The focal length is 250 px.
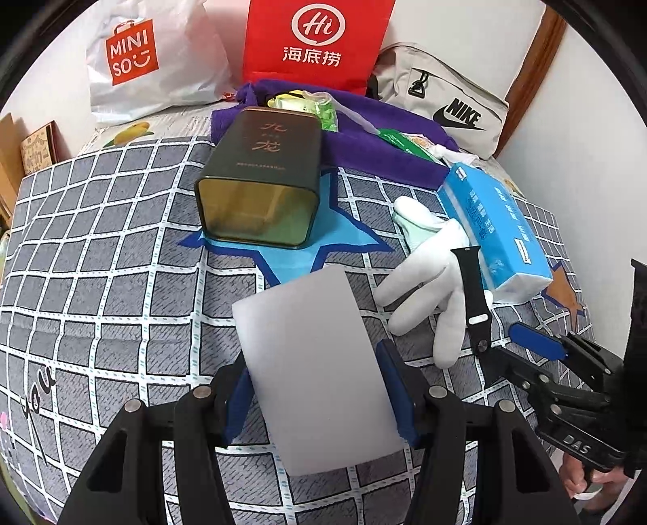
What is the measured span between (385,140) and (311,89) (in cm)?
15.9

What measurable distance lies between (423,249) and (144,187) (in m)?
0.255

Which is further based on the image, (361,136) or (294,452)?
(361,136)

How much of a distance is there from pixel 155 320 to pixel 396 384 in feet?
0.469

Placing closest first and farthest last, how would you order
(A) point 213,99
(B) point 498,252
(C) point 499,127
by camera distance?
(B) point 498,252 → (A) point 213,99 → (C) point 499,127

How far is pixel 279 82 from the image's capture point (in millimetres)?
315

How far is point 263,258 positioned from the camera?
18.0 centimetres

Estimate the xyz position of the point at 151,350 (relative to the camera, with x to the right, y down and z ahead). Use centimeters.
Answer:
(-10.2, 4.3, 12.2)

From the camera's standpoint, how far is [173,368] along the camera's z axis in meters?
0.122

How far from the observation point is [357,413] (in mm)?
84

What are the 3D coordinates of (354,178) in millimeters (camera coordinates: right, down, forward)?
(37, -108, 247)

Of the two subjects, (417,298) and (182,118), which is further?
(182,118)

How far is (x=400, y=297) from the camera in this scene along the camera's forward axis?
0.598ft

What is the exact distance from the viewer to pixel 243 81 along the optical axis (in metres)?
0.317

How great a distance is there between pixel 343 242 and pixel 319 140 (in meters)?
0.085

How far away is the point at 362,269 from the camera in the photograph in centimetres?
19.0

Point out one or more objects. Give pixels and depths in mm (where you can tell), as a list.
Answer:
- bed (101, 259)
- white sponge slab (316, 372): 88 mm

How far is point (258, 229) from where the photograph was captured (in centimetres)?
17.2
